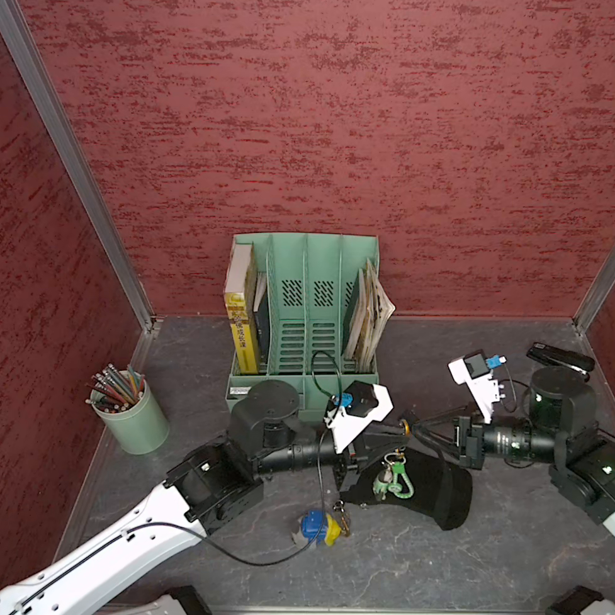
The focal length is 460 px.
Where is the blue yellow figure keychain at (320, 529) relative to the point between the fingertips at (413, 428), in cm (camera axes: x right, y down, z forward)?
-14.3, 20.9, 17.6
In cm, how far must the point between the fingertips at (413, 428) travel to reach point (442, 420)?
5.0
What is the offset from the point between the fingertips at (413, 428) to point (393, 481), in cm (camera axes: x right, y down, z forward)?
-2.7, 8.0, 1.7
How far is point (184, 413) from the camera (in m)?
1.038
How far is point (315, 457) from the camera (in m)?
0.541
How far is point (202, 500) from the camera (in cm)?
47.1
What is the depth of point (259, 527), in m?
0.883
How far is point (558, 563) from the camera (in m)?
0.844
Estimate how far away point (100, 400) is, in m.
0.910
